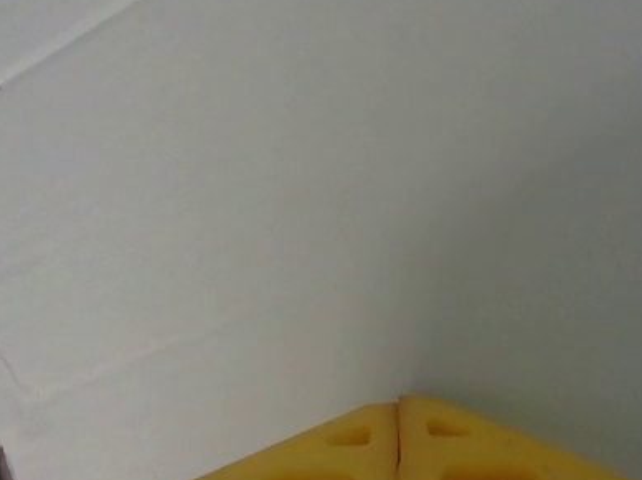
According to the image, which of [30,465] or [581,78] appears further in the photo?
[30,465]

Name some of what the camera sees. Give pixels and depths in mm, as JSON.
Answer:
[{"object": "slotted sheet", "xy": [358, 122], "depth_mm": 99}]

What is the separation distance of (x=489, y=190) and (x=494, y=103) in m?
0.01

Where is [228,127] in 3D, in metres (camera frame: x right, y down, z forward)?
(-0.015, -0.019, 0.108)

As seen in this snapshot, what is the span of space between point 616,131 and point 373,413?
5.0 centimetres

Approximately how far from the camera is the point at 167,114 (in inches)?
4.44

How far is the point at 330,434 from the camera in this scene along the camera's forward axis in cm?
8.2

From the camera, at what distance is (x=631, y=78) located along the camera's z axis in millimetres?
82

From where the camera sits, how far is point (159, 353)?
11.7 cm

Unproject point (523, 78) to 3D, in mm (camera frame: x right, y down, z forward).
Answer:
(29, -23, 88)

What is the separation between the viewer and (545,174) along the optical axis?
0.09 metres

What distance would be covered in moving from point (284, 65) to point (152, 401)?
0.06 meters

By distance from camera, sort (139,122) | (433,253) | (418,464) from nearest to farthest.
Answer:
(418,464)
(433,253)
(139,122)

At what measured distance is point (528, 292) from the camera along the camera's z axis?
0.290 ft

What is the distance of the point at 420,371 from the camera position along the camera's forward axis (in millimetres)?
96

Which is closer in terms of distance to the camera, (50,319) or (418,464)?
(418,464)

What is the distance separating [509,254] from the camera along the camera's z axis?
3.52 inches

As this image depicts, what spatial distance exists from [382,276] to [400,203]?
11 mm
